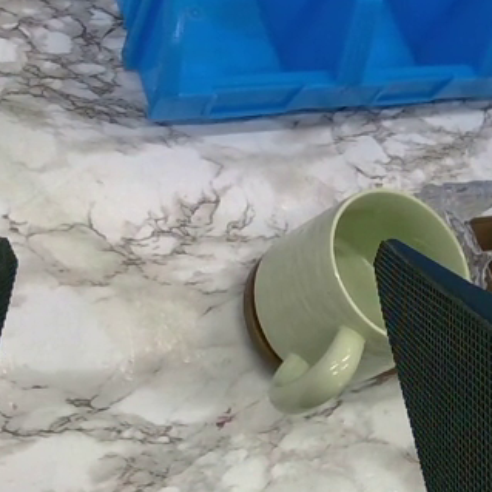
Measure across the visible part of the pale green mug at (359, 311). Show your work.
Actual size ~ 9.0 cm
Endpoints: (307, 222), (391, 366)
Size in the image = sqrt((391 - 307)**2 + (366 - 222)**2) = 167 px
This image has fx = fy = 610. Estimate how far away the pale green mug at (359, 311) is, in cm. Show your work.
Depth = focal length * actual size / size in the image = 610 * 9.0 / 167 = 32.9 cm
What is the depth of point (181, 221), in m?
0.422
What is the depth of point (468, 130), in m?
0.571
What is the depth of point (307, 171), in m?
0.481
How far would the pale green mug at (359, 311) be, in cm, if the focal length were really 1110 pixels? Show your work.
Depth = focal length * actual size / size in the image = 1110 * 9.0 / 167 = 59.8 cm
